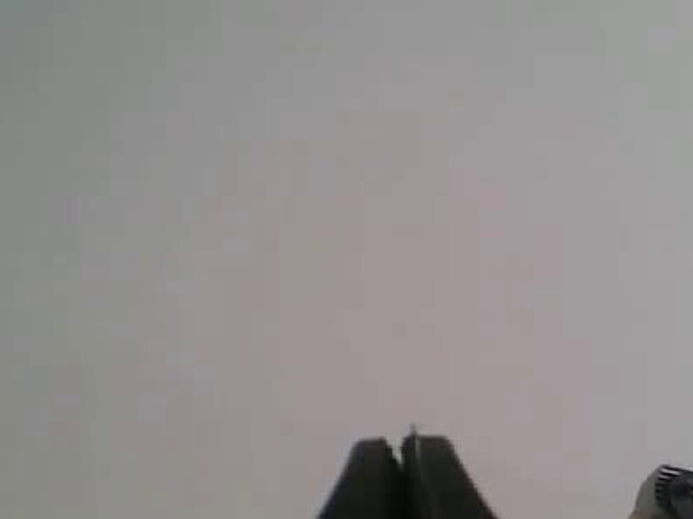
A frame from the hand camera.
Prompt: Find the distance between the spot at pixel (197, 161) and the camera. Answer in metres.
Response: It's 0.551 m away.

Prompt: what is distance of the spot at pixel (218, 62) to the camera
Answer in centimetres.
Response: Close to 54.2 cm.

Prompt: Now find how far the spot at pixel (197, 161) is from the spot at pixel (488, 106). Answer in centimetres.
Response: Looks like 18.4 cm.

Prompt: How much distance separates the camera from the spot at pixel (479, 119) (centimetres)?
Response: I'd say 52.7 cm.

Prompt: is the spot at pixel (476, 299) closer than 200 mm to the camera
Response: No

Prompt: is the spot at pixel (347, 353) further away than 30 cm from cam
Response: Yes

